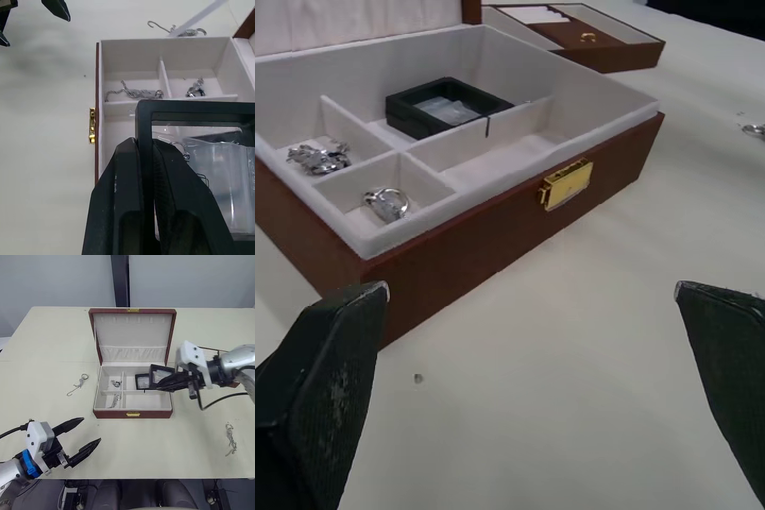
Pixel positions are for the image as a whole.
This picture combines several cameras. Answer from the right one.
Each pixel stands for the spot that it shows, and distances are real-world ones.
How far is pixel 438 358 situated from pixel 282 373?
0.119 m

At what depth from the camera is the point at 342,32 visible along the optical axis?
28.1 cm

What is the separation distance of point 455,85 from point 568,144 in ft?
0.533

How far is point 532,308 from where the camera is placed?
204 mm

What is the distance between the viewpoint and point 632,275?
0.231 metres

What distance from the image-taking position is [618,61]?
0.468 meters

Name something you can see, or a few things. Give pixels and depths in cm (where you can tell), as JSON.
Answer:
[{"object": "small silver chain", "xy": [318, 159]}, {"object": "tray", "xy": [576, 31], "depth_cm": 46.6}]

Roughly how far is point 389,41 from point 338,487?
0.291 m

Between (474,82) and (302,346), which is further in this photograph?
(474,82)

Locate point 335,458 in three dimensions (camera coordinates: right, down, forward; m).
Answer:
(-0.029, 0.034, 0.068)

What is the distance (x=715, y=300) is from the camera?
0.286 ft

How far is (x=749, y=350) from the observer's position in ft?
0.241

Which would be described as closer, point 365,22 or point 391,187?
point 391,187

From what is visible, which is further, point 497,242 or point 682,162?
point 682,162

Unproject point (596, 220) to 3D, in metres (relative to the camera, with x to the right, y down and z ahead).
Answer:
(0.054, -0.022, 0.265)

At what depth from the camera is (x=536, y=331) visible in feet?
0.638

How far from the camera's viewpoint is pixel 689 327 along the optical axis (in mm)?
97

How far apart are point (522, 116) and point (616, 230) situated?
114 mm
